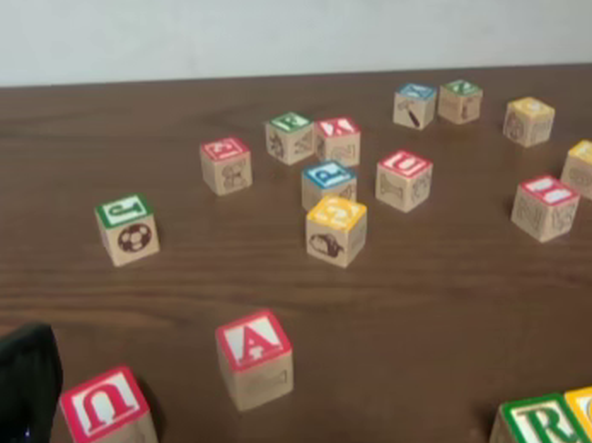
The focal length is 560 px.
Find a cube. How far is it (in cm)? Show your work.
Location: (125, 217)
Endpoints: (119, 200), (137, 259)
Apparent span = √((137 − 119)² + (259 − 200)²) = 62 px
Real span ≈ 4.0 cm
Depth = focal length × real span / apparent span = 560 × 4.0 / 62 = 36.1 cm
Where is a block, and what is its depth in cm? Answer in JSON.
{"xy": [106, 408], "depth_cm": 23.6}
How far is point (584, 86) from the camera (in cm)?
60.3
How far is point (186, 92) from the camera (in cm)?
58.7
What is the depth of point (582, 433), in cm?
22.7
